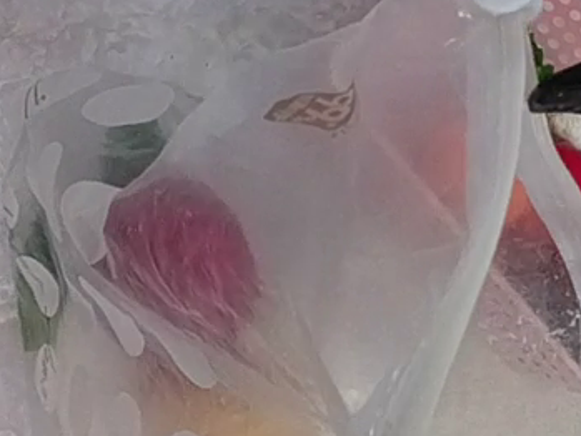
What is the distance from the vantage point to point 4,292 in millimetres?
277

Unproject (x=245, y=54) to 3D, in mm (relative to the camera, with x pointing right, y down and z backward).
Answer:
(-28, -96, -337)

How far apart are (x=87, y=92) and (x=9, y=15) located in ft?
0.204

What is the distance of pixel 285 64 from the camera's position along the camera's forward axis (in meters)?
0.342

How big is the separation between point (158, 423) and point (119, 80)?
0.182 m

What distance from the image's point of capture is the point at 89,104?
300 millimetres

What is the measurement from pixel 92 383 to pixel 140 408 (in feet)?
0.094

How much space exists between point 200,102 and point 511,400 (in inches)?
12.13

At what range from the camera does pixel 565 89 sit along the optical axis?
4.01 inches

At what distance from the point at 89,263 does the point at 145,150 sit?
6.8 cm

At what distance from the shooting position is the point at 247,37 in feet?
1.108

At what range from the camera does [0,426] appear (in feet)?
0.886

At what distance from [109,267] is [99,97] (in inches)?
3.53

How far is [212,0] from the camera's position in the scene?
32.9 centimetres

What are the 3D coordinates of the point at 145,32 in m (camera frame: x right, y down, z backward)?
(-0.083, -0.102, -0.313)

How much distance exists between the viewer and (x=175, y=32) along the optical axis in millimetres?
320

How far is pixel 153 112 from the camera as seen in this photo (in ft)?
1.031

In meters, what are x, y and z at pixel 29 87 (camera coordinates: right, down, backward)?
(-0.139, -0.066, -0.286)

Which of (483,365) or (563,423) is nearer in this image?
(483,365)
